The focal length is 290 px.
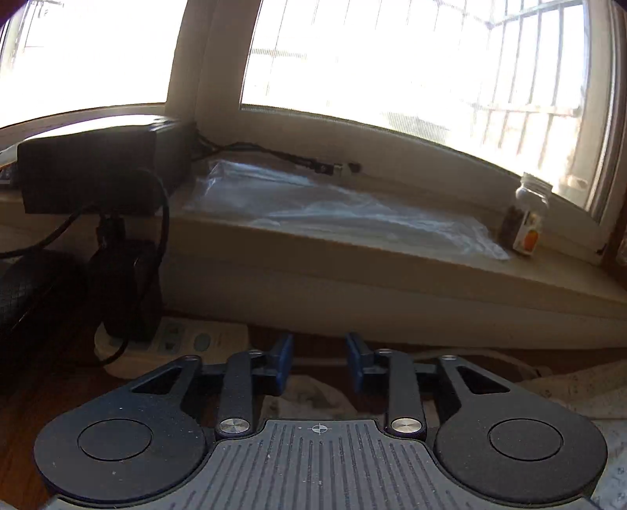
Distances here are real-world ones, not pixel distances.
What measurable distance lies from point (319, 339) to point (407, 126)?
0.814 ft

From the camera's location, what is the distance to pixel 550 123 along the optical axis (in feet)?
0.927

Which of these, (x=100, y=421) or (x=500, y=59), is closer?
(x=100, y=421)

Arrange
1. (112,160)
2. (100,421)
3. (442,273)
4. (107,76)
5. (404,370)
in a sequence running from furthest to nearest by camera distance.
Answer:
(107,76), (442,273), (112,160), (404,370), (100,421)

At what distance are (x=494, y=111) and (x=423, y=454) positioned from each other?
38.7cm

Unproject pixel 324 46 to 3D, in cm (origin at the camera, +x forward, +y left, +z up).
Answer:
(24.8, -0.5, 23.7)

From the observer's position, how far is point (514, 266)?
0.736 feet

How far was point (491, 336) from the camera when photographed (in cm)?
28.6

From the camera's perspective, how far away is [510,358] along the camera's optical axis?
0.281 metres

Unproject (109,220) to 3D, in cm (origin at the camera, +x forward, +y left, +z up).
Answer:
(14.6, 12.9, 3.0)

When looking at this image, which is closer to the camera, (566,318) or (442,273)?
(442,273)

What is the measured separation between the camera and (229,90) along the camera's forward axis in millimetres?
248

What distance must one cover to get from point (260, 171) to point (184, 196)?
6.1 centimetres

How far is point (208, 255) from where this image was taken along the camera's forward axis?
0.186 metres

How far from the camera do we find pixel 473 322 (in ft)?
0.894

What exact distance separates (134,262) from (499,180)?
0.375 m

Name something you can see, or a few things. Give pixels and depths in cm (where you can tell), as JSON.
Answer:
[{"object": "white power strip", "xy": [184, 341], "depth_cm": 19.3}, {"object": "garment", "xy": [580, 388]}, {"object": "black box", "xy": [98, 169], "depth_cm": 13.5}, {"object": "sill", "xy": [392, 259], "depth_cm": 19.1}, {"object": "clear plastic bag", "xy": [333, 208]}, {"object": "small jar", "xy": [527, 220], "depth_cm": 24.6}]

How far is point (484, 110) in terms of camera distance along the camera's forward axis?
0.927 ft
